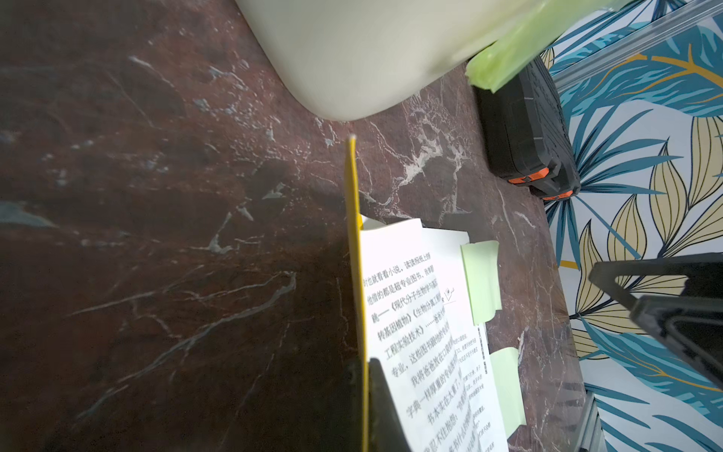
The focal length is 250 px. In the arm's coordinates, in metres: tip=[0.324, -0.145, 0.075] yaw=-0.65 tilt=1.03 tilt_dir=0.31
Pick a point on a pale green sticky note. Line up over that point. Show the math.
Pale green sticky note: pixel (503, 360)
Spot straight below the gripper: (283, 351)
Error right in the image ~ 0.295 m
Error up in the image ~ -0.036 m
Image right, in the arm's axes = (cos(yaw), sin(yaw)) = (cos(-0.65), sin(-0.65)) = (0.796, -0.605)
Image up, in the arm's axes = (-sin(yaw), cos(yaw)) = (0.605, 0.796)
Move = error right * image right + error up * image up = 0.295 * (0.796, -0.605) + (-0.036) * (0.605, 0.796) = (0.213, -0.207) m
Target = tip + move = (0.324, -0.145) + (0.213, -0.207) = (0.537, -0.352) m
Length of the move = sqrt(0.213**2 + (-0.207)**2) = 0.297 m
Already lined up (within 0.02 m)? 0.297 >= 0.02, so no
